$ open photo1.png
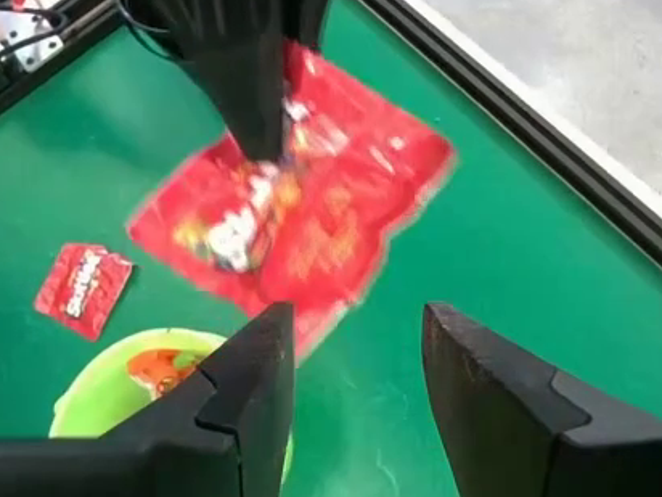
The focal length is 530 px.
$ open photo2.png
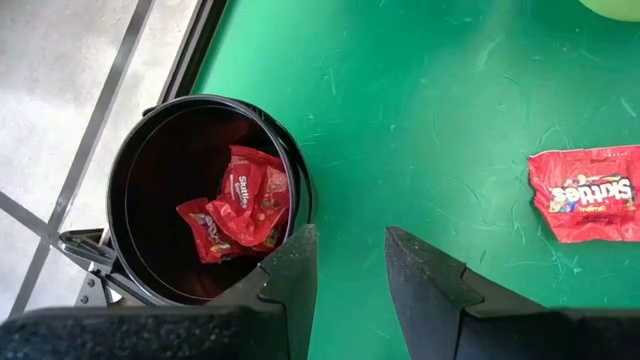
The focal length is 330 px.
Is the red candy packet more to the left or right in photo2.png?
Right.

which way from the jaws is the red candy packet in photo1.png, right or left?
Left.

